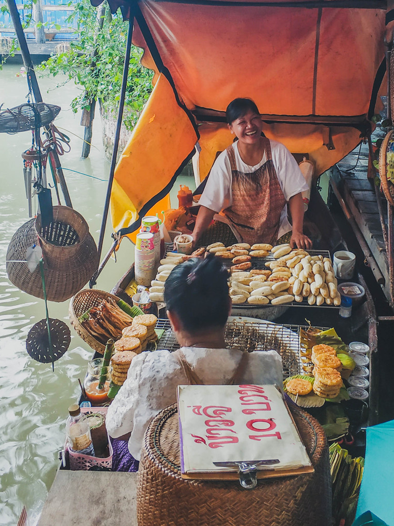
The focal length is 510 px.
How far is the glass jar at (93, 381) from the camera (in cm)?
313.5
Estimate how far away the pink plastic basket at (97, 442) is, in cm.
257.8
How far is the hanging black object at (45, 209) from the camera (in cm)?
348.4
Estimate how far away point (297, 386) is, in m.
3.070
